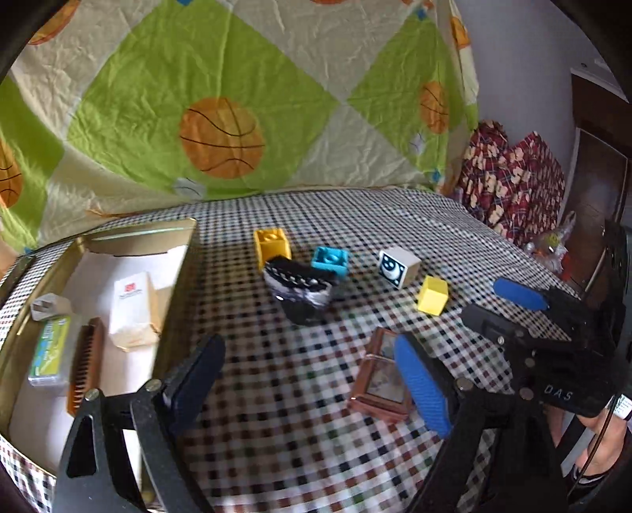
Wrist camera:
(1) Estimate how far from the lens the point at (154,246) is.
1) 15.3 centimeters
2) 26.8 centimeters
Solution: 2
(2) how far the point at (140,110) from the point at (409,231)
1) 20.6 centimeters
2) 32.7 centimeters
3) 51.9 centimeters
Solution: 3
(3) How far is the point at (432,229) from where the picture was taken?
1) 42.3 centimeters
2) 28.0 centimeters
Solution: 1
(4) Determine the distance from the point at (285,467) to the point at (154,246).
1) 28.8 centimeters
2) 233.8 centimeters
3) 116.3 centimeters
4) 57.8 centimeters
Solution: 1
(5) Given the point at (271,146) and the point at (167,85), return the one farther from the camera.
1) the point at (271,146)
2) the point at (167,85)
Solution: 1
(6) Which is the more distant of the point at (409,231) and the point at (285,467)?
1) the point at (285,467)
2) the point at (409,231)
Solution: 2
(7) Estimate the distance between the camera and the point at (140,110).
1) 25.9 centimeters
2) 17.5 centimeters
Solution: 1
